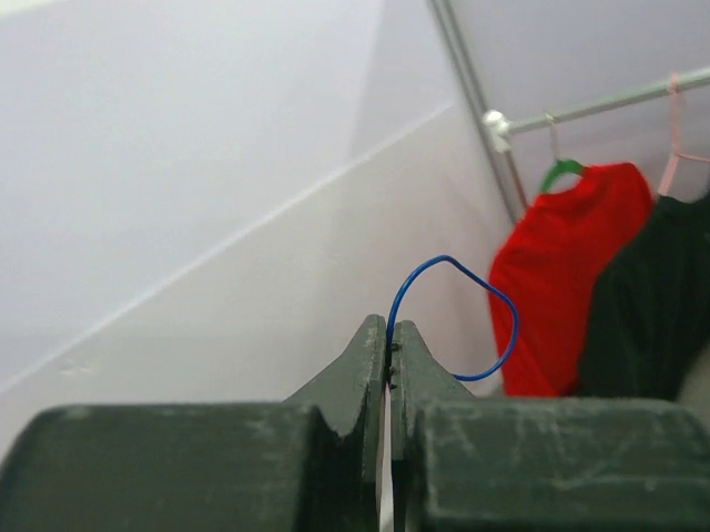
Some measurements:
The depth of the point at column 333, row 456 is 1.8in.
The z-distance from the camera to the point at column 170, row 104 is 26.4in.
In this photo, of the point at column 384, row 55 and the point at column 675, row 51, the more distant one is the point at column 384, row 55.
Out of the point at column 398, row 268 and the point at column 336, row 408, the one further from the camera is the point at column 398, row 268.
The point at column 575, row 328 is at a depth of 30.3in.
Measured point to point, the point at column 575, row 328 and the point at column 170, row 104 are 27.6in apart.
